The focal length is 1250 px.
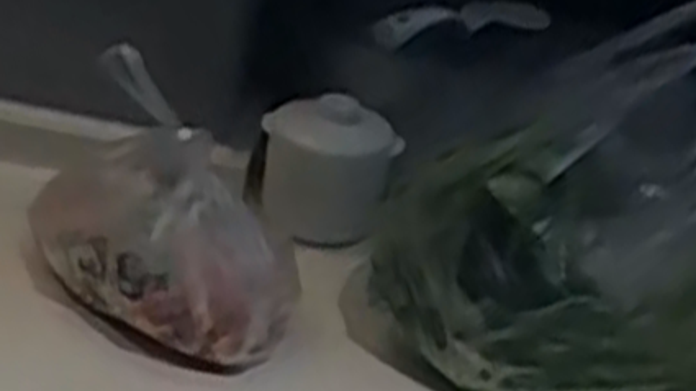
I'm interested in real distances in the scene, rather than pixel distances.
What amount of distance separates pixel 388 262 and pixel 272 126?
210 mm

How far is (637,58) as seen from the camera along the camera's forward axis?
0.86 m

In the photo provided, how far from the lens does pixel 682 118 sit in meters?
0.84

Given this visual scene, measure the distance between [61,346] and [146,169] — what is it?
147mm

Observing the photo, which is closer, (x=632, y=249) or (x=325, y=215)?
(x=632, y=249)

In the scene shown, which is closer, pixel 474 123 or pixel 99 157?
pixel 99 157

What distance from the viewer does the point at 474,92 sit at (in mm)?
1196

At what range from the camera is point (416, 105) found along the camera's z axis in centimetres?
117.3

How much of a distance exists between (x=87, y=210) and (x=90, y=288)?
8.8 centimetres

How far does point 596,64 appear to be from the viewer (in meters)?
0.90

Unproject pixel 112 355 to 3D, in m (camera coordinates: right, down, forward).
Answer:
(-0.170, 0.116, 0.889)

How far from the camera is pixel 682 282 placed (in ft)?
2.74

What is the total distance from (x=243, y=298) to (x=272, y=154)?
0.23m

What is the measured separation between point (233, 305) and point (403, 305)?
0.409 feet

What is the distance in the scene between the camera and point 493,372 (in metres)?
0.86

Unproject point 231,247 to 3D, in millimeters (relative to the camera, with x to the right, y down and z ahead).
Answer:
(-84, 38, 899)

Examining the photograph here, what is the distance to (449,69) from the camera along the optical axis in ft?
3.81

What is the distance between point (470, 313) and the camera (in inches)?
33.80

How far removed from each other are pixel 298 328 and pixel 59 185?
0.24 metres

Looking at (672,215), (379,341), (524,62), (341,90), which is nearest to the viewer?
(672,215)

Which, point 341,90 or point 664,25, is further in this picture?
point 341,90

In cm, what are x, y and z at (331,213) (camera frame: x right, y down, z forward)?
(-1.4, 1.6, 108.1)

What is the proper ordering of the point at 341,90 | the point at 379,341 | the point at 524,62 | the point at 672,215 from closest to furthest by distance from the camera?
the point at 672,215
the point at 379,341
the point at 341,90
the point at 524,62
